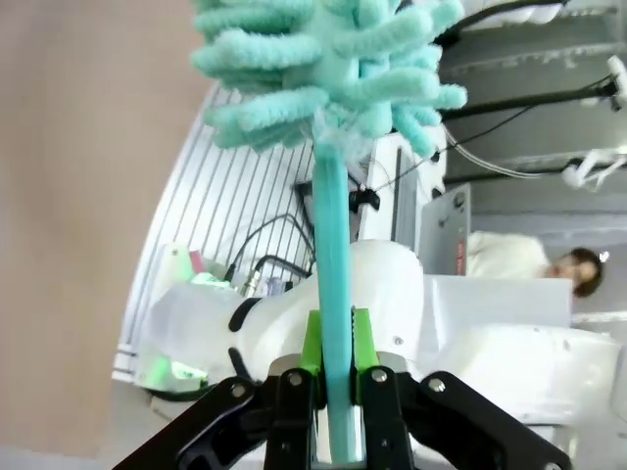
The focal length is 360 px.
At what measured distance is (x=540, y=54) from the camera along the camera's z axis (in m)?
2.689

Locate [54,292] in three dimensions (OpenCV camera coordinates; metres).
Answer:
(-0.269, 0.053, 0.293)

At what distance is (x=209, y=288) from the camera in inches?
20.82

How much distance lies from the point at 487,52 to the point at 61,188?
3.989 m

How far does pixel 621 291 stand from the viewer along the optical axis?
6.153 feet

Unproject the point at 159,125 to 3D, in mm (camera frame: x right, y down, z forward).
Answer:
(-197, -145, 402)

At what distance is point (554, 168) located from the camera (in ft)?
3.842

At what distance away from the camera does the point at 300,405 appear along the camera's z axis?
0.300 feet

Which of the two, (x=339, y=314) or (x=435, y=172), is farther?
(x=435, y=172)

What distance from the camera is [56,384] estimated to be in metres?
0.280

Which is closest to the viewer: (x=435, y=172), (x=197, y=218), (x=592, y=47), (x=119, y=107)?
(x=119, y=107)

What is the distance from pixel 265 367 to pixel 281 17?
1.242 ft

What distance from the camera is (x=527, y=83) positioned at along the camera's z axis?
107.64 inches

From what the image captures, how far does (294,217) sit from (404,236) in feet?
1.239

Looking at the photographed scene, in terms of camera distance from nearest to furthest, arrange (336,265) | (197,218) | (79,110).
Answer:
(336,265) < (79,110) < (197,218)

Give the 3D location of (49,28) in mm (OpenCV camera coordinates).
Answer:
(-305, -243, 269)

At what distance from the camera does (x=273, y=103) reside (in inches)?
3.54

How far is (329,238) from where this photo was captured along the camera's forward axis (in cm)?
10.3

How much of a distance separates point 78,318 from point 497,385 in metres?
0.421

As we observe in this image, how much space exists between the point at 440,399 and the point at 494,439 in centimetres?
2.1

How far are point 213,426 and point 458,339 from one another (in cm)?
27.6

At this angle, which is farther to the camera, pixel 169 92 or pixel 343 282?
pixel 169 92

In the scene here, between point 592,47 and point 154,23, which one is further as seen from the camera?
point 592,47
